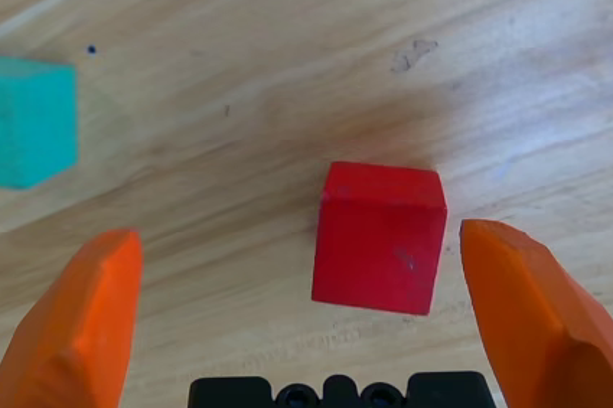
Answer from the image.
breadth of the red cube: 1.6 inches
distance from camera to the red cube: 7.2 inches
